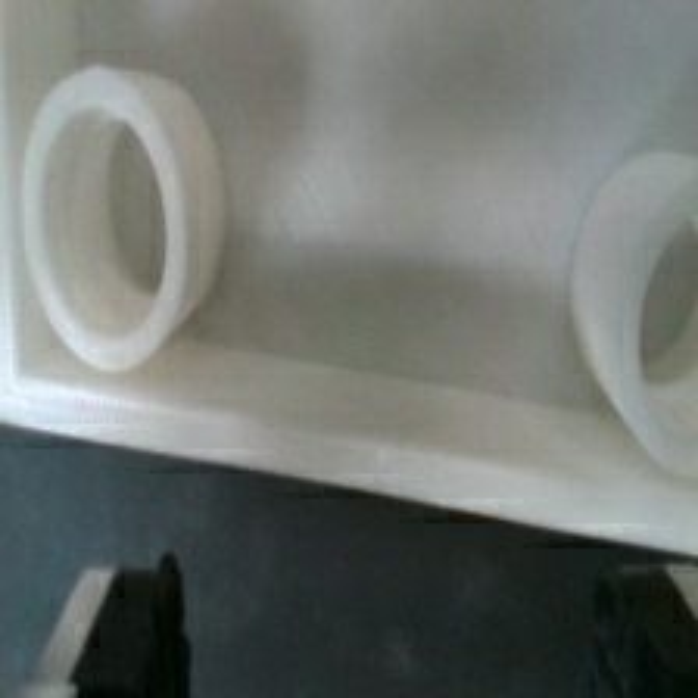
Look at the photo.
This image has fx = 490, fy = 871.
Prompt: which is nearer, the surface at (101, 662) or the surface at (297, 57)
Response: Closer: the surface at (101, 662)

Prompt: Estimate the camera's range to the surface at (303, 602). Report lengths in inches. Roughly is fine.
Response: Depth: 5 in.

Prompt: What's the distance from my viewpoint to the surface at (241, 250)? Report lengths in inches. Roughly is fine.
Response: The surface at (241, 250) sits about 5 in away.

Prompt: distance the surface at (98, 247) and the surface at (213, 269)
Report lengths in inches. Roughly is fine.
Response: Somewhere around 1 in.

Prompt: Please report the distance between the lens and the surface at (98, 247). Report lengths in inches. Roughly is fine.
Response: It's 5 in away.

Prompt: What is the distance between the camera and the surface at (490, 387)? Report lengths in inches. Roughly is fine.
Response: It's about 5 in away.

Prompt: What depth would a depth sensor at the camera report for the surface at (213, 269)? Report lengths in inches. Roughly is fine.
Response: Looks like 5 in.

